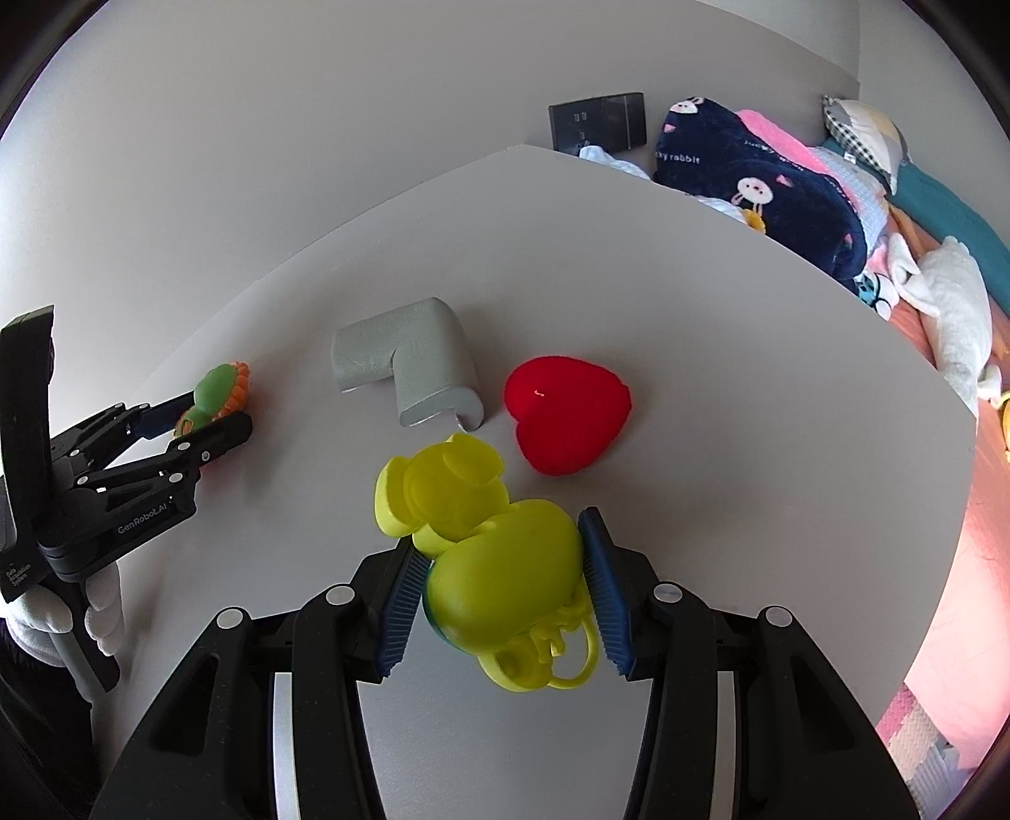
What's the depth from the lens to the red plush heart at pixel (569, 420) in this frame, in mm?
about 134 millimeters
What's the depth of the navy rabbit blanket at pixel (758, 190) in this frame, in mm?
about 303 millimeters
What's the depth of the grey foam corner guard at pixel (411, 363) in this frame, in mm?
about 149 millimeters
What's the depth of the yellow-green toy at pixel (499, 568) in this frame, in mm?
about 91 millimeters
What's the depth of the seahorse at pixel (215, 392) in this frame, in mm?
about 172 millimeters
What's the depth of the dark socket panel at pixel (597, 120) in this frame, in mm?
about 365 millimeters
